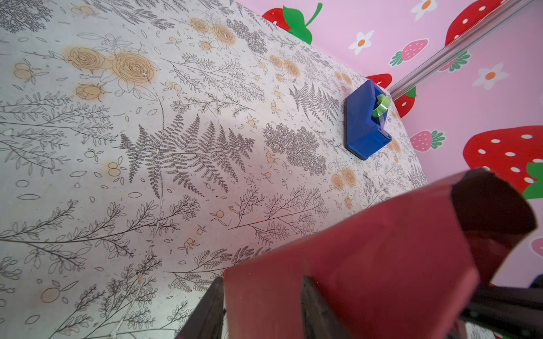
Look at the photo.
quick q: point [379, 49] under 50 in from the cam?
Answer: Yes.
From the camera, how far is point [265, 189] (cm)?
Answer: Looks like 25.9 cm.
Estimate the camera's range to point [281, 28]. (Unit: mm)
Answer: 440 mm, roughly.
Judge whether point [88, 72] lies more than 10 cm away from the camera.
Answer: Yes.
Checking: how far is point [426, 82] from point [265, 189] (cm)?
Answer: I get 74.2 cm.
